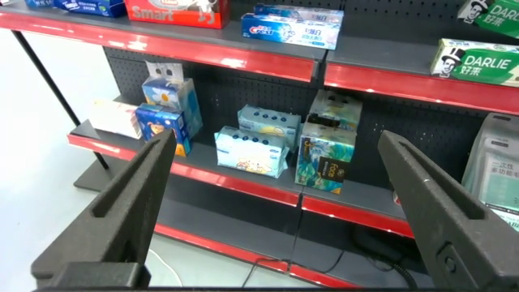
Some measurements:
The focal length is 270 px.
The matching green toothpaste box located at (471, 61) stays put; if you carried the teal box located at (251, 151) there, would you move it right or left across the image? Format: JSON
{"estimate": "right"}
Quick check: is the teal box located at (251, 151) less than 6 centimeters wide? Format: JSON
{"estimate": false}
Which direction on screen, down or up, brings the matching green toothpaste box located at (471, 61) to the teal box located at (251, 151)? Format: JSON
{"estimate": "down"}
Compared with the teal box located at (251, 151), is the matching green toothpaste box located at (471, 61) farther from the camera or closer to it? Format: JSON
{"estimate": "closer"}
